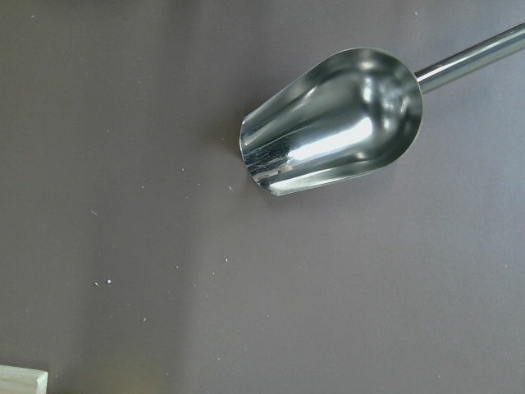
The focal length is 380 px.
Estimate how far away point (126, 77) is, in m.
0.330
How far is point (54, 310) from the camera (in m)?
0.331
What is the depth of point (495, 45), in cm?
29.2
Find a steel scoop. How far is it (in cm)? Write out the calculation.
Position in the image: (332, 119)
Endpoints: (353, 48), (414, 139)
Apparent span = √((414 − 353)² + (139 − 48)²) = 110 px
Physical span ≈ 8.7 cm
Depth = focal length × physical span ÷ apparent span = 380 × 8.7 ÷ 110 = 30.1 cm
